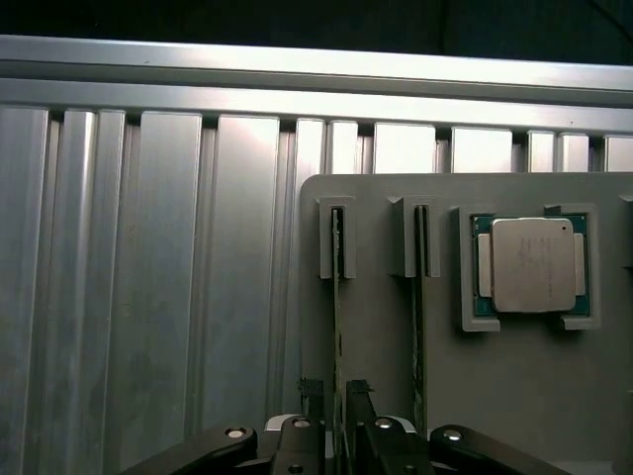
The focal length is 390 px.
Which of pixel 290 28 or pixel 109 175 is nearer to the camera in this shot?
pixel 109 175

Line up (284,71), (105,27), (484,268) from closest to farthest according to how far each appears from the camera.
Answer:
(484,268)
(284,71)
(105,27)

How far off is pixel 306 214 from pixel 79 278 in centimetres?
11.8

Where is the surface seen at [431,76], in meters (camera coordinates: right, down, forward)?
(0.060, -0.085, 0.199)

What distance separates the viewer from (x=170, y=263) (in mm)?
193

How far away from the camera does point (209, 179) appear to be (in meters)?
0.197

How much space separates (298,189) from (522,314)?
0.125m

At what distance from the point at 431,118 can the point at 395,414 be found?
148 millimetres

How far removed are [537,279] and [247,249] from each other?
13.6cm

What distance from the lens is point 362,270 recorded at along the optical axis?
188mm

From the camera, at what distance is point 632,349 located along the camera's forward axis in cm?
18.8

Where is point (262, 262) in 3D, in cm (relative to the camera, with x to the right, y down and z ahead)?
(-2.6, 1.0, 19.3)

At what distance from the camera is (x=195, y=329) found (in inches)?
7.54

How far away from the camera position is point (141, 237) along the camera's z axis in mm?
194

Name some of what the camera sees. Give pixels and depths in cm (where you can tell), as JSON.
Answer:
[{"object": "grey tray", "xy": [396, 367], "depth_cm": 18.6}, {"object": "ram", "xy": [338, 298]}]

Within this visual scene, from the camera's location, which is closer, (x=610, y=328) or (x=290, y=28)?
(x=610, y=328)

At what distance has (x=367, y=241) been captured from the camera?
0.189m

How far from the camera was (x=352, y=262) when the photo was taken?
0.548 ft
